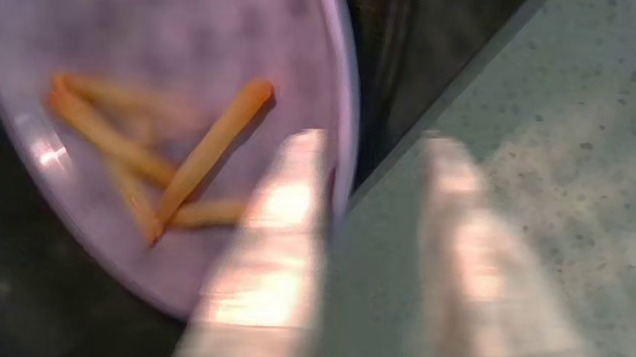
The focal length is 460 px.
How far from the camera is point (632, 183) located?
155mm

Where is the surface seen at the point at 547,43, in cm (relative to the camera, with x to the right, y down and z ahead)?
(7.8, -4.6, 15.5)

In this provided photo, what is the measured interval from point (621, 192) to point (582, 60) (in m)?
0.05

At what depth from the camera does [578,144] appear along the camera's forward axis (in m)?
0.16

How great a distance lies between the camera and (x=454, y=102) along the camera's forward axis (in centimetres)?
18.0

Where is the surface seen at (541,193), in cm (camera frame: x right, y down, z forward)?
(8.5, 0.6, 17.3)

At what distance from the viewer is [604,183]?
0.524 feet

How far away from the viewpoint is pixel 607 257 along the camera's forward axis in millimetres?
168

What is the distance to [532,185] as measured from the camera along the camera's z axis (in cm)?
17.4

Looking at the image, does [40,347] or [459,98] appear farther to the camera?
[40,347]

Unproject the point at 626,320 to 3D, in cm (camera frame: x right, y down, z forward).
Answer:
(11.7, 5.4, 17.2)

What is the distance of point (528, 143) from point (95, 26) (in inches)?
7.01

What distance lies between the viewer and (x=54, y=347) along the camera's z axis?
0.26m

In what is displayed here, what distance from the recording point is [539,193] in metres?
0.17

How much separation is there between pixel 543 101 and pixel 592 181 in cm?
3.3

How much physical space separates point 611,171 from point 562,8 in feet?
0.19

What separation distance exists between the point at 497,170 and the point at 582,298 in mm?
60

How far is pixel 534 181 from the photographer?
0.17 metres

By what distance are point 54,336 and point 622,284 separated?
11.12 inches
